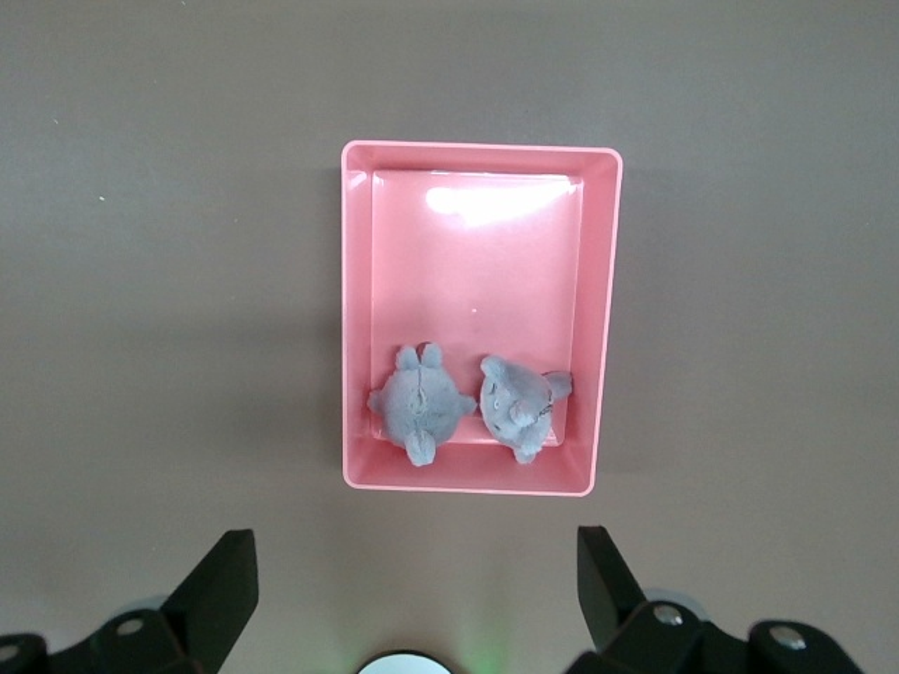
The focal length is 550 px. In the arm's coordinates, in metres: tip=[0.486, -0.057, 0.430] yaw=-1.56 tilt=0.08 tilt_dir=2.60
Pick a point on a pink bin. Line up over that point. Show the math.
Pink bin: at (479, 246)
Where the gripper would land: (454, 321)
Offset right in the picture ~ 0.028 m
Offset up in the picture ~ 0.080 m
Picture right, in the arm's axes = (cos(yaw), sin(yaw)) = (cos(-1.56), sin(-1.56)) = (0.011, -1.000)
Picture up, in the arm's axes = (-sin(yaw), cos(yaw)) = (1.000, 0.011)
Move = offset right * picture right + offset up * picture up = 0.028 * (0.011, -1.000) + 0.080 * (1.000, 0.011) = (0.080, -0.027) m
Target = tip + move = (0.486, -0.057) + (0.080, -0.027) = (0.566, -0.084) m
Length of the move = sqrt(0.080**2 + (-0.027)**2) = 0.084 m
Lined up to begin with (within 0.02 m)? 0.084 >= 0.02, so no
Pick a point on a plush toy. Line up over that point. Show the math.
Plush toy: at (419, 403)
Where the gripper would land: (454, 321)
Offset right in the picture ~ -0.034 m
Offset up in the picture ~ -0.072 m
Picture right, in the arm's axes = (cos(yaw), sin(yaw)) = (cos(-1.56), sin(-1.56)) = (0.011, -1.000)
Picture up, in the arm's axes = (-sin(yaw), cos(yaw)) = (1.000, 0.011)
Move = offset right * picture right + offset up * picture up = -0.034 * (0.011, -1.000) + (-0.072) * (1.000, 0.011) = (-0.072, 0.033) m
Target = tip + move = (0.486, -0.057) + (-0.072, 0.033) = (0.414, -0.024) m
Length of the move = sqrt((-0.072)**2 + 0.033**2) = 0.079 m
Lined up to begin with (within 0.02 m)? 0.079 >= 0.02, so no
